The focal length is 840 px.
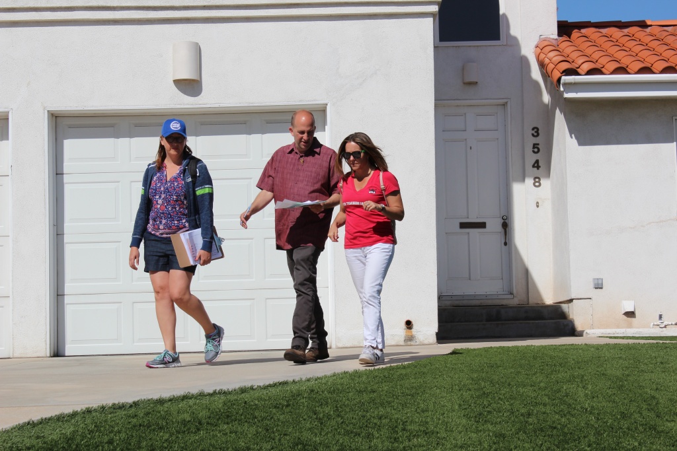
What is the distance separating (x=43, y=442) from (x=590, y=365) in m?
3.67

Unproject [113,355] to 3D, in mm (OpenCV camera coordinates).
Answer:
(-2322, 1343, 8641)

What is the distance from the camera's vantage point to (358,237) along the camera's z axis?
6336 millimetres

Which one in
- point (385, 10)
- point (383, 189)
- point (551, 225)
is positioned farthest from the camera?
point (551, 225)

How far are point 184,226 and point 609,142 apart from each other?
5.58 m

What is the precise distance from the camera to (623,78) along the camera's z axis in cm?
951

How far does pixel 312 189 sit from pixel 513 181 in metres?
4.69

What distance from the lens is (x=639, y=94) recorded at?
961 cm

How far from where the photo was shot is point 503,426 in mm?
4258

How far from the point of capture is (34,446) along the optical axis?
3.86 metres

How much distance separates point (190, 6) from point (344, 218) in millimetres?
3499

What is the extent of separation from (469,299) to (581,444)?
6599mm

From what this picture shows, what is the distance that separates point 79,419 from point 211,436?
0.81 metres

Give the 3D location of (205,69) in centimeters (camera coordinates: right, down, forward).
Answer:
(-137, -161, 863)

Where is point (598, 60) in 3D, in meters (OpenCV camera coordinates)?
(3.06, -1.95, 9.87)

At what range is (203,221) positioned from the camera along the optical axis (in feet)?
21.4

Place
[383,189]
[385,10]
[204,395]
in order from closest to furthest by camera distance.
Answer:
[204,395] < [383,189] < [385,10]

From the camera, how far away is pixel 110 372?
6.79 m

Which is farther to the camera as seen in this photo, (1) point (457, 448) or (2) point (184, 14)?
(2) point (184, 14)

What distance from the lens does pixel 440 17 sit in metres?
11.0

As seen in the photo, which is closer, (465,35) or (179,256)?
(179,256)

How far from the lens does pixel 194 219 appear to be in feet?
21.6

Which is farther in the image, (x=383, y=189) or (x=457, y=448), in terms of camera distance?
(x=383, y=189)
